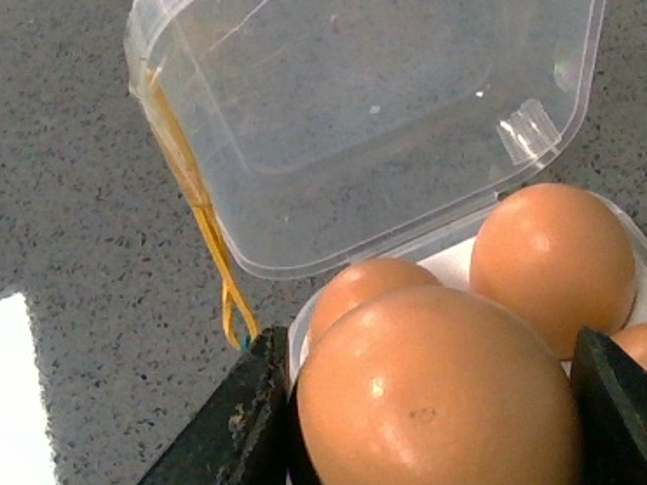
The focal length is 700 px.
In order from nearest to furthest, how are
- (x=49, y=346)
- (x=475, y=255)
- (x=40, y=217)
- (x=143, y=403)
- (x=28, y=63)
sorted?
(x=475, y=255)
(x=143, y=403)
(x=49, y=346)
(x=40, y=217)
(x=28, y=63)

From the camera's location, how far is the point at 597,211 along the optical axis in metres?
0.17

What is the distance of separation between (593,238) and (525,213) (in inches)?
0.69

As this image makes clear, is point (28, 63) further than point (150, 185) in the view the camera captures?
Yes

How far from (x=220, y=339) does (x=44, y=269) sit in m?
0.09

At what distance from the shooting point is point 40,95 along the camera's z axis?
0.36 m

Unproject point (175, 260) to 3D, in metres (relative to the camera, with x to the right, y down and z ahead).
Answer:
(-0.056, 0.007, 0.270)

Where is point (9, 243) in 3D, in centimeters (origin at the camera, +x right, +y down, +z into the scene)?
(-13.2, 0.0, 30.0)

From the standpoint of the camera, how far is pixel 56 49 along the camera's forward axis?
0.39 metres

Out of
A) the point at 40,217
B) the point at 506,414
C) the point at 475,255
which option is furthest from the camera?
the point at 40,217

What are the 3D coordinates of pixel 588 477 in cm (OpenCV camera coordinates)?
(3.4, 3.0, 8.8)

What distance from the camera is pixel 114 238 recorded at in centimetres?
28.6

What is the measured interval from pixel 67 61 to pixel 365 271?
0.907 feet

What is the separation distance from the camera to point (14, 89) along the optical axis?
37.3cm

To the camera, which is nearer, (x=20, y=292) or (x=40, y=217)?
(x=20, y=292)

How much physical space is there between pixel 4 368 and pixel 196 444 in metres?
0.21

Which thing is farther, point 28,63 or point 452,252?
point 28,63

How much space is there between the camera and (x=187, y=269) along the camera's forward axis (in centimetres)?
26.7

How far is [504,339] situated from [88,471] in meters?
0.18

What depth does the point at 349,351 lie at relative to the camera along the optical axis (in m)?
0.09

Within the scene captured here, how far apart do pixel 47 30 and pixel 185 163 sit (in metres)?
0.31

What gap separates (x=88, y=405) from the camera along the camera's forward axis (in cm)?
24.0

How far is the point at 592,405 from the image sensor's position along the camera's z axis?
86mm
